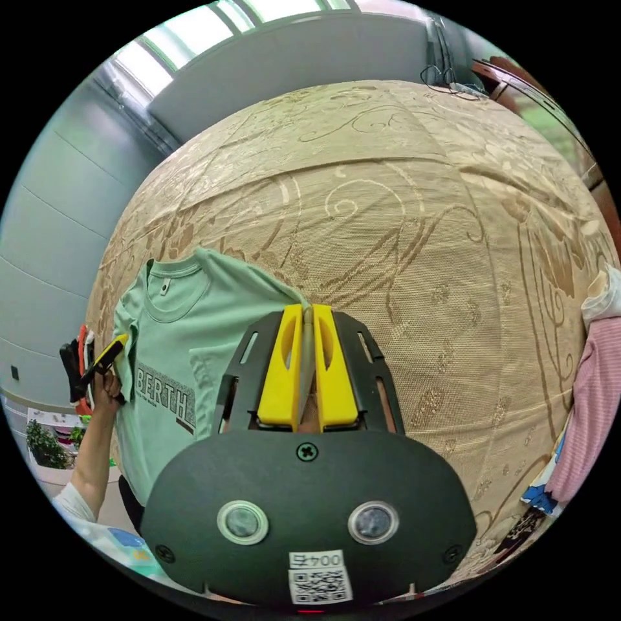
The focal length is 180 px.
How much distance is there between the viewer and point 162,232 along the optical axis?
31.6 centimetres

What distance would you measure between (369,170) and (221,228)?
232 millimetres

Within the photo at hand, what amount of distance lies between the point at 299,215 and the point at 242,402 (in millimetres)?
211

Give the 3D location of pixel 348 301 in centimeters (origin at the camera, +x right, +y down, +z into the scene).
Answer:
(3.4, -1.4, 16.7)

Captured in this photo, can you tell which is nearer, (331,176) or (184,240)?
(331,176)

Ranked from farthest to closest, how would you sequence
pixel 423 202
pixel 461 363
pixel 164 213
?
1. pixel 164 213
2. pixel 423 202
3. pixel 461 363

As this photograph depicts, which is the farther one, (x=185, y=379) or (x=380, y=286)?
(x=185, y=379)

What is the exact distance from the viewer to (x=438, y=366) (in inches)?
5.25

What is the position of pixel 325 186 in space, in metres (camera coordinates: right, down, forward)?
(0.017, -0.169, 0.202)

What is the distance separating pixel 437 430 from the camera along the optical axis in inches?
4.73

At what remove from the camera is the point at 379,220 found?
0.172m

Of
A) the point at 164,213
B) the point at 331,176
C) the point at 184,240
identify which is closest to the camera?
the point at 331,176

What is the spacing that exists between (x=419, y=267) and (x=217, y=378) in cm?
25.4

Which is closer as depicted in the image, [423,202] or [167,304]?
[423,202]

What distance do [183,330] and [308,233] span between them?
0.219 m

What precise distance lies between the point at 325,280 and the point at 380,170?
175 mm

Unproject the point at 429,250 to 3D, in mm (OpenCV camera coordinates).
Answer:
(118, -66, 153)

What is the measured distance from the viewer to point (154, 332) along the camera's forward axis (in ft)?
0.803

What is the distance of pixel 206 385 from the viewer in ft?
0.643

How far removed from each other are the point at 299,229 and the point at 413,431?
9.49 inches

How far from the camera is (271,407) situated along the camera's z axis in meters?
0.063

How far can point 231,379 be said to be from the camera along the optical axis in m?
0.072

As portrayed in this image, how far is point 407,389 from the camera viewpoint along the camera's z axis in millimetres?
137
